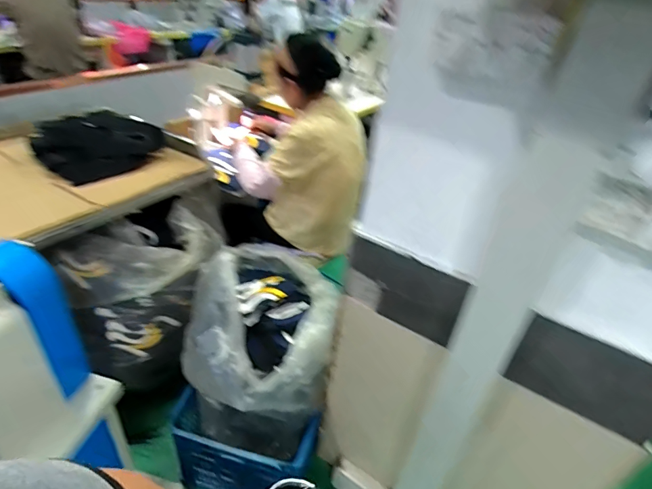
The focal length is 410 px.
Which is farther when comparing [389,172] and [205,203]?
[205,203]

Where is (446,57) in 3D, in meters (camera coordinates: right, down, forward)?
(0.187, -0.290, 0.636)

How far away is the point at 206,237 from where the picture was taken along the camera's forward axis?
1410 millimetres

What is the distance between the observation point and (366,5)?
2.480 m

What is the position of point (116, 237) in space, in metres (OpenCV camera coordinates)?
(-0.705, -0.025, 1.397)

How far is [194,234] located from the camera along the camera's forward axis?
1.407 metres

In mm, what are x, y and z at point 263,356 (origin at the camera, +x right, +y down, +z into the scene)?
(-186, 332, 1216)

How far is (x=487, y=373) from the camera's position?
80.9cm

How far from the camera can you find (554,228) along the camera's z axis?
66.5 cm

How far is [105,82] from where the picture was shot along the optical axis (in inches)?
62.96

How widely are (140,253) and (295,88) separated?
77.2 cm

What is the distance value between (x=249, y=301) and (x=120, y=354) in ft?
1.571

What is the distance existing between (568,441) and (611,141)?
640 mm

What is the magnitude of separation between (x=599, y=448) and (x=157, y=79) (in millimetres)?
1928

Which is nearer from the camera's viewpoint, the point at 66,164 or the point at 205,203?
the point at 66,164

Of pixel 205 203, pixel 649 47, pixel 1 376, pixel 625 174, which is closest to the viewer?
pixel 649 47

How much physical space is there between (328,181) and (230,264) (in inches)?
16.16

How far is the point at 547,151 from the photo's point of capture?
0.630 metres

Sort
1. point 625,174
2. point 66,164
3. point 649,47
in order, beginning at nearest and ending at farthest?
point 649,47, point 625,174, point 66,164

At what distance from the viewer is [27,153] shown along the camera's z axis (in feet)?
4.344

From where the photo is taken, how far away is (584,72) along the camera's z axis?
554mm

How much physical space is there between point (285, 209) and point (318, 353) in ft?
1.746

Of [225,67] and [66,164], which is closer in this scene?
[66,164]
